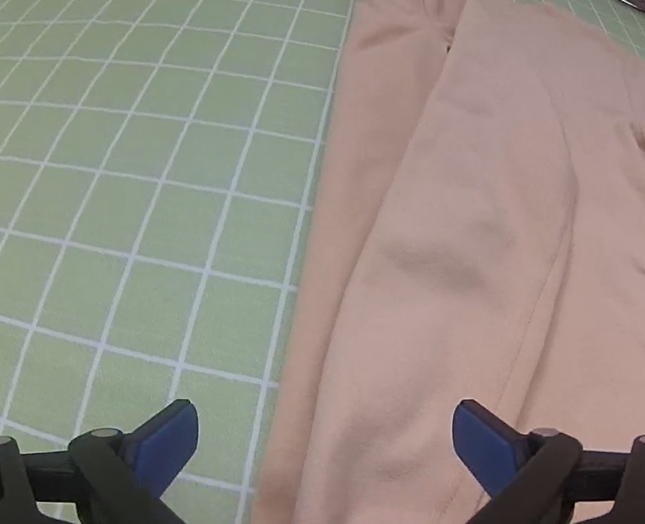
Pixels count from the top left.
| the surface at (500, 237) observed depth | 24.1 cm |
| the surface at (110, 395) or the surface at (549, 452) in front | the surface at (549, 452) |
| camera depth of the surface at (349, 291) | 21.3 cm |
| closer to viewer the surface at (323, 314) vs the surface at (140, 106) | the surface at (323, 314) |
